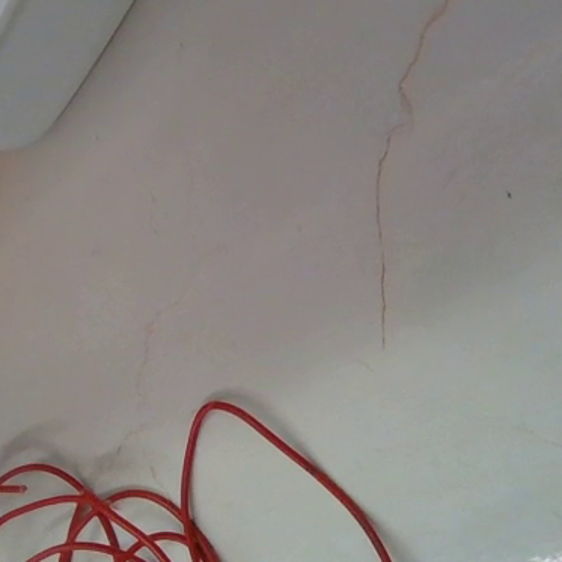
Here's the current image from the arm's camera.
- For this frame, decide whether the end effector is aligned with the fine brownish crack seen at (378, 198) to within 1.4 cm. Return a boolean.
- false
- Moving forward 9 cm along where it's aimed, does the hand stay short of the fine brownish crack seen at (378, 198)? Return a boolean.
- true
